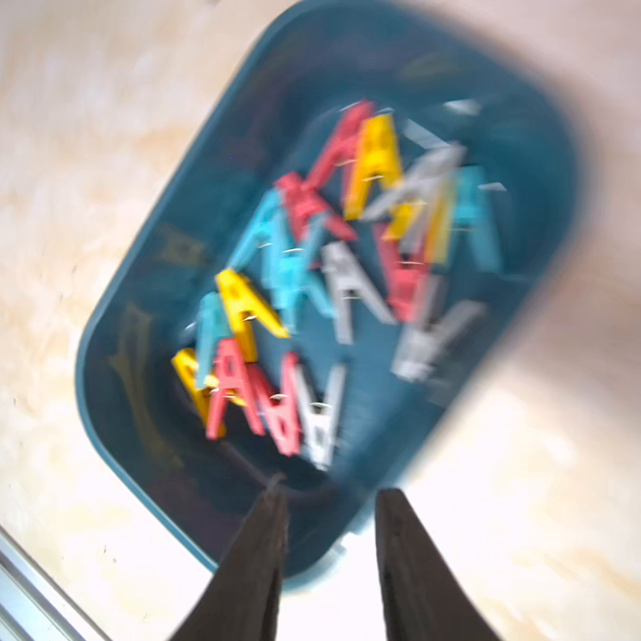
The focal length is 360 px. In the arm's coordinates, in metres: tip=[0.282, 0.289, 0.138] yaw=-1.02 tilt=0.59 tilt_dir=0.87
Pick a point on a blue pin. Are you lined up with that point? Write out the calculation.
Blue pin: pixel (213, 326)
Going straight down, the gripper lands at: (374, 430)
Error right in the image ≈ -0.100 m
Error up in the image ≈ 0.059 m
Image right, in the arm's axes = (cos(yaw), sin(yaw)) = (cos(-1.02), sin(-1.02)) = (0.523, -0.852)
Image up, in the arm's axes = (-sin(yaw), cos(yaw)) = (0.852, 0.523)
Move = error right × image right + error up × image up = -0.100 × (0.523, -0.852) + 0.059 × (0.852, 0.523) = (-0.002, 0.116) m
Goal = tip + move = (0.282, 0.289) + (-0.002, 0.116) = (0.280, 0.405) m
Distance to move = √((-0.002)² + 0.116²) = 0.116 m
Lined up (within 0.02 m)? 0.116 ≥ 0.02, so no
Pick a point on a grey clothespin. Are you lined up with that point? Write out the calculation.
Grey clothespin: pixel (349, 283)
Going straight down, the gripper lands at: (374, 430)
Error right in the image ≈ -0.014 m
Error up in the image ≈ 0.082 m
Image right, in the arm's axes = (cos(yaw), sin(yaw)) = (cos(-1.02), sin(-1.02)) = (0.523, -0.852)
Image up, in the arm's axes = (-sin(yaw), cos(yaw)) = (0.852, 0.523)
Move = error right × image right + error up × image up = -0.014 × (0.523, -0.852) + 0.082 × (0.852, 0.523) = (0.063, 0.055) m
Goal = tip + move = (0.282, 0.289) + (0.063, 0.055) = (0.345, 0.344) m
Distance to move = √(0.063² + 0.055²) = 0.084 m
Lined up (within 0.02 m)? 0.084 ≥ 0.02, so no
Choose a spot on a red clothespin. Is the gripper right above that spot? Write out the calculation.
Red clothespin: pixel (403, 272)
Going straight down, the gripper lands at: (374, 430)
Error right in the image ≈ 0.017 m
Error up in the image ≈ 0.087 m
Image right, in the arm's axes = (cos(yaw), sin(yaw)) = (cos(-1.02), sin(-1.02)) = (0.523, -0.852)
Image up, in the arm's axes = (-sin(yaw), cos(yaw)) = (0.852, 0.523)
Move = error right × image right + error up × image up = 0.017 × (0.523, -0.852) + 0.087 × (0.852, 0.523) = (0.083, 0.031) m
Goal = tip + move = (0.282, 0.289) + (0.083, 0.031) = (0.365, 0.320) m
Distance to move = √(0.083² + 0.031²) = 0.089 m
Lined up (within 0.02 m)? 0.089 ≥ 0.02, so no
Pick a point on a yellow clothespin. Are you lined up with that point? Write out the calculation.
Yellow clothespin: pixel (245, 305)
Going straight down, the gripper lands at: (374, 430)
Error right in the image ≈ -0.080 m
Error up in the image ≈ 0.071 m
Image right, in the arm's axes = (cos(yaw), sin(yaw)) = (cos(-1.02), sin(-1.02)) = (0.523, -0.852)
Image up, in the arm's axes = (-sin(yaw), cos(yaw)) = (0.852, 0.523)
Move = error right × image right + error up × image up = -0.080 × (0.523, -0.852) + 0.071 × (0.852, 0.523) = (0.019, 0.105) m
Goal = tip + move = (0.282, 0.289) + (0.019, 0.105) = (0.301, 0.394) m
Distance to move = √(0.019² + 0.105²) = 0.107 m
Lined up (within 0.02 m)? 0.107 ≥ 0.02, so no
